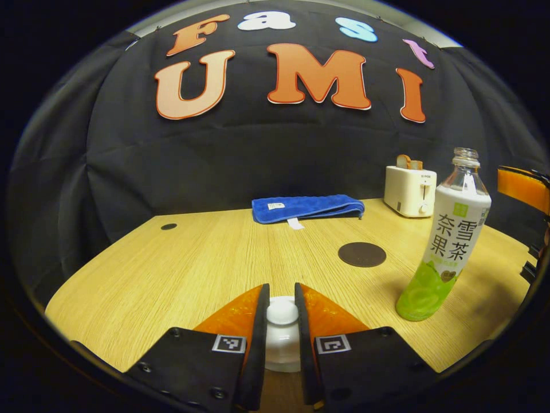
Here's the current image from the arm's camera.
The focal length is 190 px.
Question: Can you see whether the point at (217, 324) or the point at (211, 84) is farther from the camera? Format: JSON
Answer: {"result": "point at (211, 84)"}

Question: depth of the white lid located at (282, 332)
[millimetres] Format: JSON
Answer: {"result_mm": 83}

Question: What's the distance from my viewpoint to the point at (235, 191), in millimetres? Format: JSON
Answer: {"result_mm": 658}

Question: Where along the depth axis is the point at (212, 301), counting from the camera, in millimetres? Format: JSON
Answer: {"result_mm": 234}

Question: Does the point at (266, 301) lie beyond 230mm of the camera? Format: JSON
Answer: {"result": false}

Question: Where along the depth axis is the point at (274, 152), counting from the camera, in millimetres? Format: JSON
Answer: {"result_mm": 602}

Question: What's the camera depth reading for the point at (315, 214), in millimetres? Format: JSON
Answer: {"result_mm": 560}

